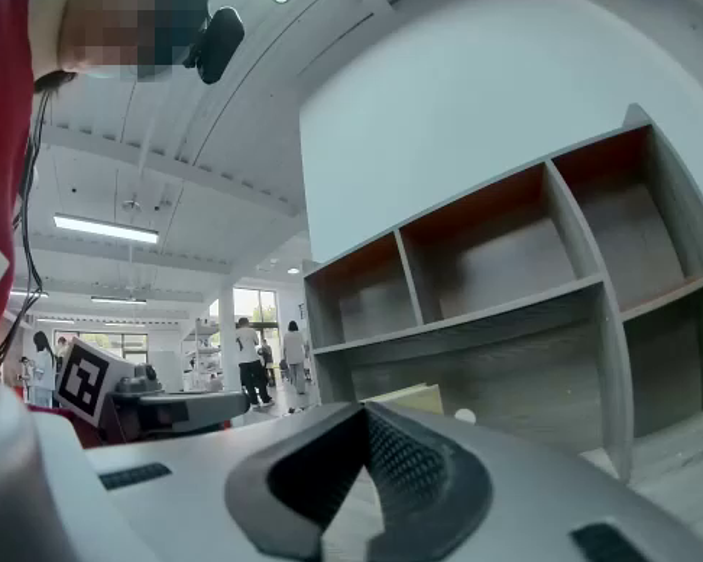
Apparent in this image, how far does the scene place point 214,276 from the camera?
3.88 meters

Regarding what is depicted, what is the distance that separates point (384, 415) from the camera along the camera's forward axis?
84 mm

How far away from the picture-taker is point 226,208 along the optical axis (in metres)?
2.42

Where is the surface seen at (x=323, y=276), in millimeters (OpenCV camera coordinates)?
(-81, -13, 628)

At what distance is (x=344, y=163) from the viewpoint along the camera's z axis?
2.547 feet

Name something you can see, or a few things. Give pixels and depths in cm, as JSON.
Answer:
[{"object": "box", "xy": [407, 399], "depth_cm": 35.8}]

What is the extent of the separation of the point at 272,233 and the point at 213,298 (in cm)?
239.7

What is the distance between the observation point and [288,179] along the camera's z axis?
2237mm

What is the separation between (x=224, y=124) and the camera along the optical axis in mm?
1475

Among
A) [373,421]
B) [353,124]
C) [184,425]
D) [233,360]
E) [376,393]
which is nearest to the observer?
[373,421]

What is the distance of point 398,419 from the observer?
78 millimetres

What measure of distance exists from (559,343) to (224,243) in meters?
3.68

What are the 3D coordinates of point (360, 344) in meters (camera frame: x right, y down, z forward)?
(0.021, 0.145, 0.485)

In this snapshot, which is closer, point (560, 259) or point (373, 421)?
point (373, 421)

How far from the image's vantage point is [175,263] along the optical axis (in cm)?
306.1

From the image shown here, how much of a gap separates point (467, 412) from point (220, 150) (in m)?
2.44

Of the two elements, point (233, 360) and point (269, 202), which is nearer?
point (269, 202)

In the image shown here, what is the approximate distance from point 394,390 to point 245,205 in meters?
2.66
